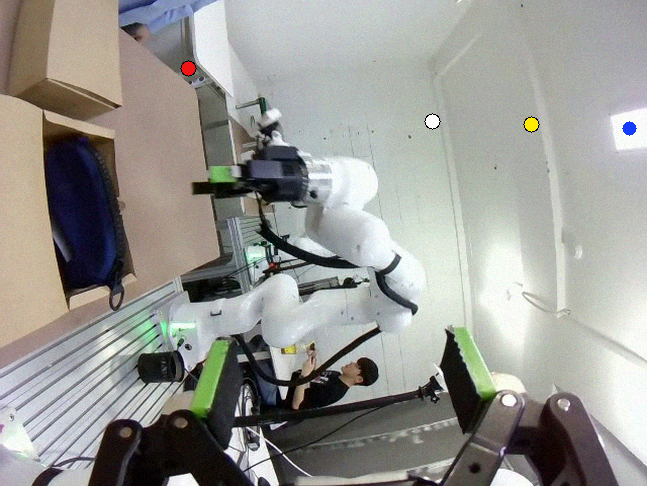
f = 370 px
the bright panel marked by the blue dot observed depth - 4.2 ft.
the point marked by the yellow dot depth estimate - 7.1 ft.
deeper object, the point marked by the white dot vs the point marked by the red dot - The point marked by the white dot.
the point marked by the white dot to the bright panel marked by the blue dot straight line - 7.9 ft.
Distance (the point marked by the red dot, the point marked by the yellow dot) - 7.1 ft.
